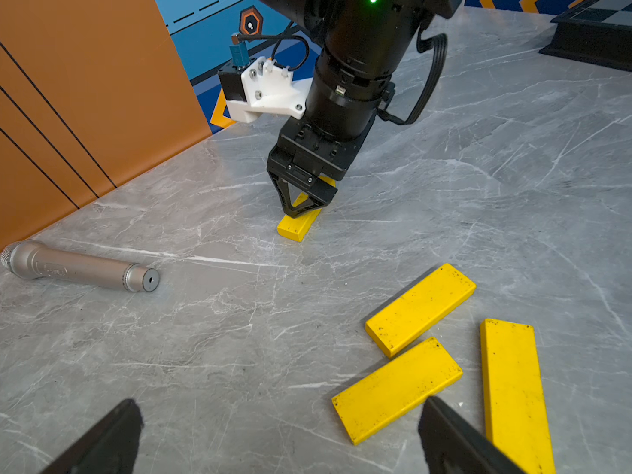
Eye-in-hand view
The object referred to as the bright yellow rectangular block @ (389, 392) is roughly 9.1 centimetres long.
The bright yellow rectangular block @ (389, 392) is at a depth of 20.7 centimetres.
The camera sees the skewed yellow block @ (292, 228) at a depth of 32.3 centimetres.
